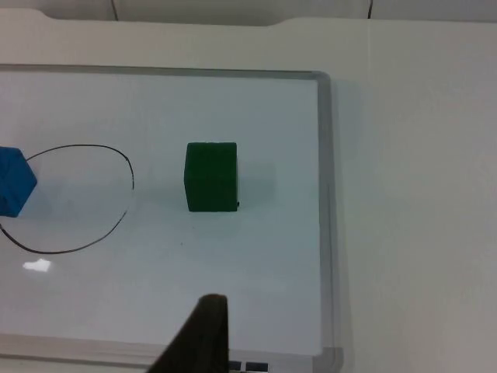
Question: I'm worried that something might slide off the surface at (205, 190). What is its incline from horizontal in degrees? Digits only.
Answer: 87

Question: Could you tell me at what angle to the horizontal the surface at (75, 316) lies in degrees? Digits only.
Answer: 1

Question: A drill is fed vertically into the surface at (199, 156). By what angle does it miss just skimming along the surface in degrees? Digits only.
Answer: 88

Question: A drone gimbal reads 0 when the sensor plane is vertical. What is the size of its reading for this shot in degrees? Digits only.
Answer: 49

